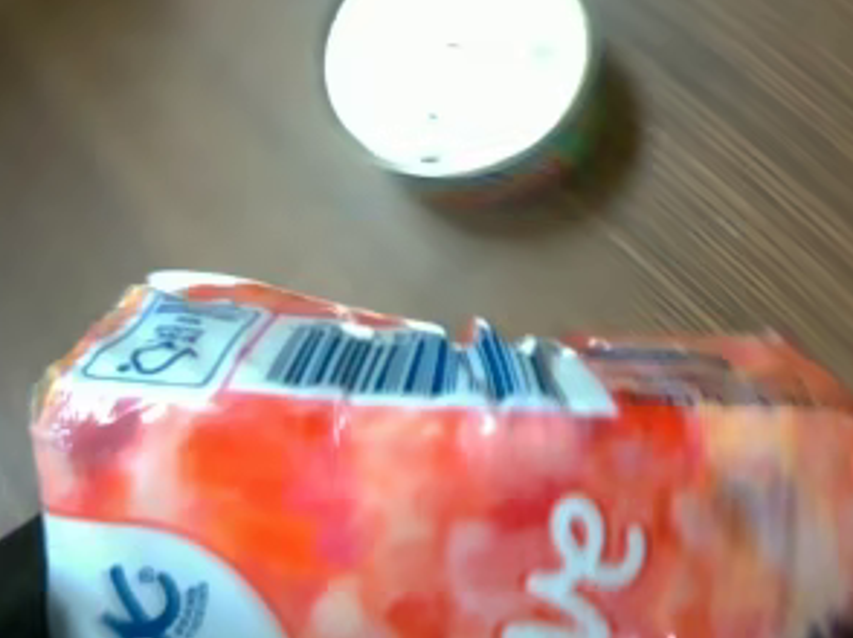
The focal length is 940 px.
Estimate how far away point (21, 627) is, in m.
0.071
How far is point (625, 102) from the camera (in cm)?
27.1
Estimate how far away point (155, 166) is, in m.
0.306
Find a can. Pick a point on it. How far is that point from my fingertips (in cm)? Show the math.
Where the fingertips would meet: at (456, 528), depth ≈ 9.5 cm
Can: at (462, 53), depth ≈ 25.3 cm
Ahead = object depth − fingertip depth = 25.3 − 9.5 = 15.8 cm
Right of the fingertips ≈ 0.1 cm
Down from the fingertips ≈ -6.9 cm
Distance = √(ahead² + right² + down²) = √(15.8² + 0.1² + (-6.9)²) = 17.2 cm
